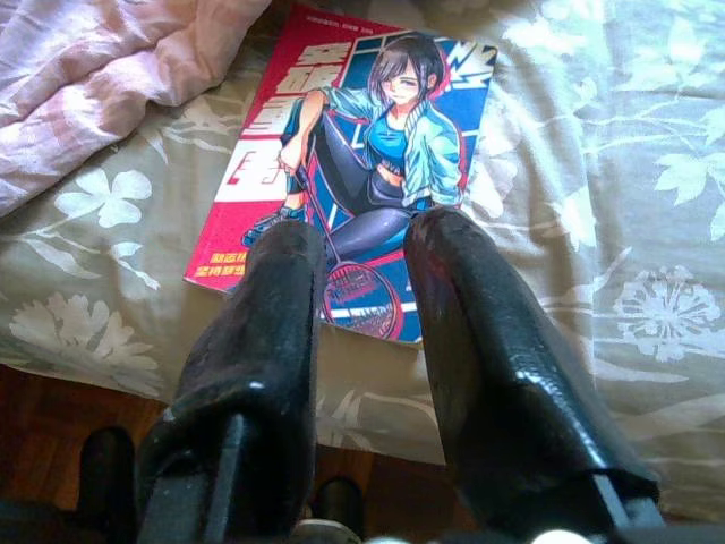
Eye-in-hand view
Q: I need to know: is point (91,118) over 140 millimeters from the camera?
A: yes
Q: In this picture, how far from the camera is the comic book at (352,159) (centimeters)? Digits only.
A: 28.4
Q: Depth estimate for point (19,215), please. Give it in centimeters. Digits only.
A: 28.2
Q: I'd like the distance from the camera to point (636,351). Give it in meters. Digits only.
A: 0.267
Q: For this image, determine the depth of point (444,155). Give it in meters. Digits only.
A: 0.286
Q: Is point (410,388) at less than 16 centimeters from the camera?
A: no
